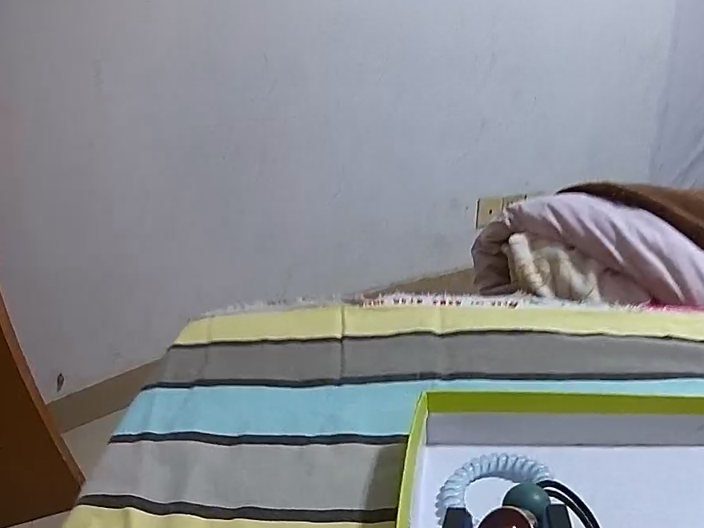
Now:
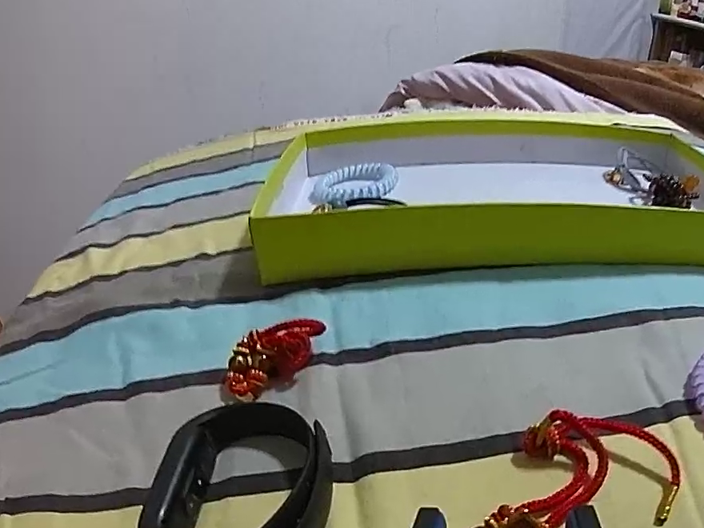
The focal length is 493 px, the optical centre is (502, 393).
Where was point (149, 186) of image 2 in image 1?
[206, 382]
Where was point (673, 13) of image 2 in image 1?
out of view
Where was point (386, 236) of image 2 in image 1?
out of view
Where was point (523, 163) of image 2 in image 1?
[696, 449]
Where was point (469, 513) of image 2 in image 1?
out of view
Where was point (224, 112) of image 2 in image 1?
[301, 194]
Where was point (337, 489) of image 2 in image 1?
out of view
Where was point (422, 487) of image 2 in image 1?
out of view
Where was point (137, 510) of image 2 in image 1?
out of view
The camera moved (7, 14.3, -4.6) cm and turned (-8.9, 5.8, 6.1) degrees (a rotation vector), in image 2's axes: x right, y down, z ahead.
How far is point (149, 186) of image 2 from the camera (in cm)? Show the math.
In image 1: (206, 382)
Lens distortion: too large to triangulate
Depth by eye ≈ 30.2 cm
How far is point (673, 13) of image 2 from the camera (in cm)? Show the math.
In image 1: out of view, so can't triangulate
Depth by eye ≈ 175.4 cm
